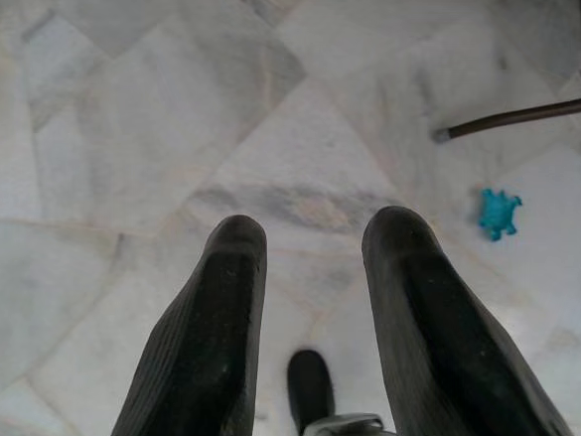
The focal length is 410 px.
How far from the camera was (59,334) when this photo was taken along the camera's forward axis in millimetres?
670

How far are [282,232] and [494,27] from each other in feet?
2.145

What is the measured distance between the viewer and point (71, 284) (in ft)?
2.261

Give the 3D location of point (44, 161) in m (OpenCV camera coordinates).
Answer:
(-0.470, -0.108, 0.756)

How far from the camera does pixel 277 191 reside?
2.373 ft

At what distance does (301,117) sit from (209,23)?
312 millimetres

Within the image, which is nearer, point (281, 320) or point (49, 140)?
point (281, 320)

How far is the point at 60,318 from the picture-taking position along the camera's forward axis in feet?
2.219

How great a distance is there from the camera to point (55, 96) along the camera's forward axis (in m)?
0.810

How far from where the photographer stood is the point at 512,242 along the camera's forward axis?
693mm

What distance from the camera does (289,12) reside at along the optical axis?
855 millimetres

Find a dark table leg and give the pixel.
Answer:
(521, 116)

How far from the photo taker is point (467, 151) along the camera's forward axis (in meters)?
0.749

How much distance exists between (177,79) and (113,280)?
41.7 cm

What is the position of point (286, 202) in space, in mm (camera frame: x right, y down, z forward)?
(-7, -27, 718)

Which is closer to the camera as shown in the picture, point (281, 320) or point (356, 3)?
point (281, 320)

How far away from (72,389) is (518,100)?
0.984 metres

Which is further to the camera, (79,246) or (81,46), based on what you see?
(81,46)
